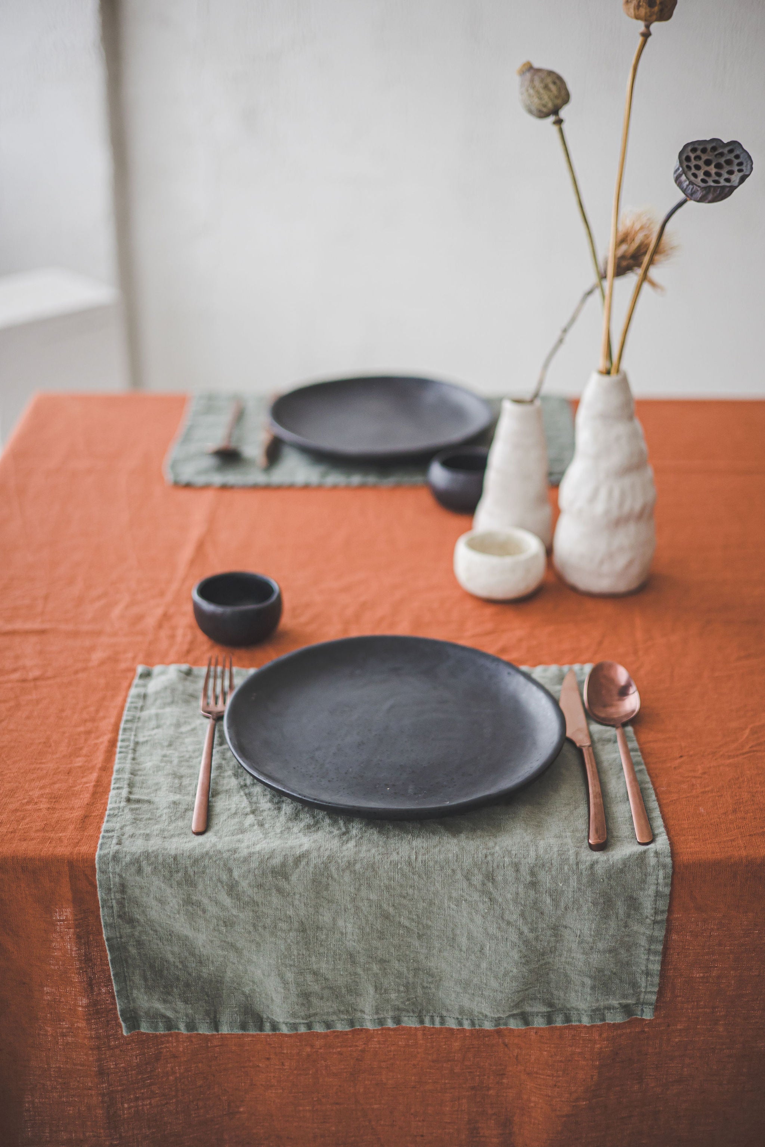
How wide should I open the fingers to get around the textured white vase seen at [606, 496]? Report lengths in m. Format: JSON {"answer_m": 0.086}
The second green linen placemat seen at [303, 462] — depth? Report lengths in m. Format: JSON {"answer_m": 1.645}
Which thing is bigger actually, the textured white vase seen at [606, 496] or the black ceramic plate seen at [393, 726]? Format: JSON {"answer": "black ceramic plate"}
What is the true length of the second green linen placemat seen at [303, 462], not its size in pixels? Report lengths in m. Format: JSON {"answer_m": 0.457}
